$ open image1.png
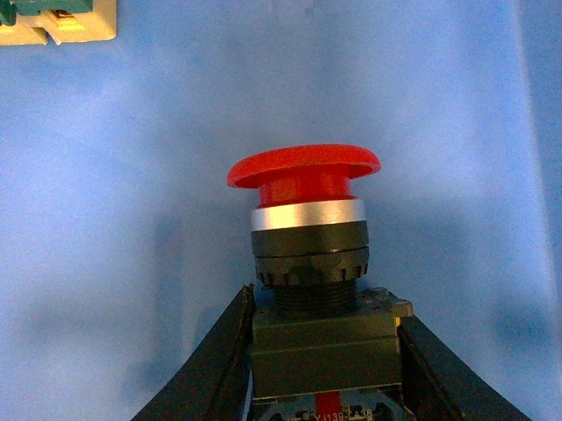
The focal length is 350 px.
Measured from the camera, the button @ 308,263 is 80 millimeters away.
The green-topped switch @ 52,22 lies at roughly 99 millimeters from the camera.
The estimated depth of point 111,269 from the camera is 110 millimeters.
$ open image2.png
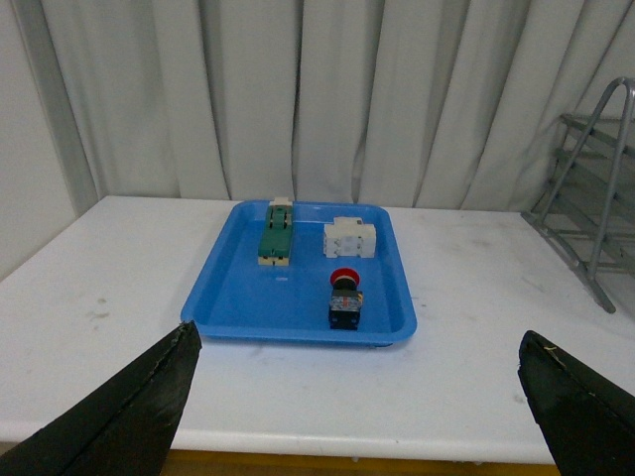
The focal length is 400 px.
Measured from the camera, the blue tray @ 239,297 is 514 millimeters away.
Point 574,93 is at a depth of 610 millimeters.
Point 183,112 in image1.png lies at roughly 115 millimeters from the camera.
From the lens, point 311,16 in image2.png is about 557 millimeters away.
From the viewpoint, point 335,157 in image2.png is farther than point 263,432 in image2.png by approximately 324 millimeters.
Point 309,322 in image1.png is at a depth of 77 millimeters.
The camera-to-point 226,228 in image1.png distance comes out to 111 millimeters.
